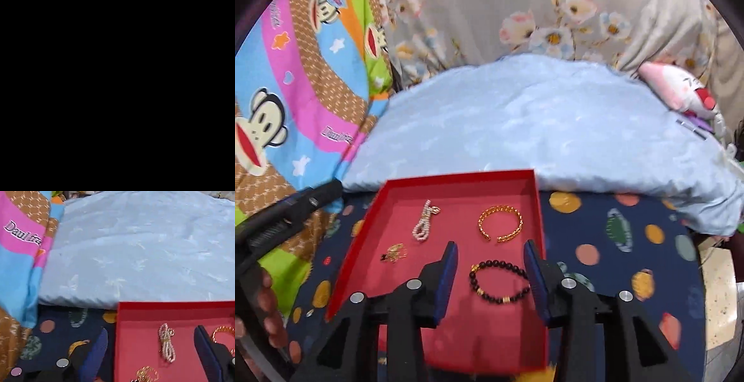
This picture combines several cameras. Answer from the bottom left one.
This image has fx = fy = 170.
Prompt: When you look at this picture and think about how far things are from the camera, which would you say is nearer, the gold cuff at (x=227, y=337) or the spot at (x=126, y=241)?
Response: gold cuff at (x=227, y=337)

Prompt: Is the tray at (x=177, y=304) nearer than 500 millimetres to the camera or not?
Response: Yep.

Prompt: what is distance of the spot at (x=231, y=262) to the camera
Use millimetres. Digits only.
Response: 373

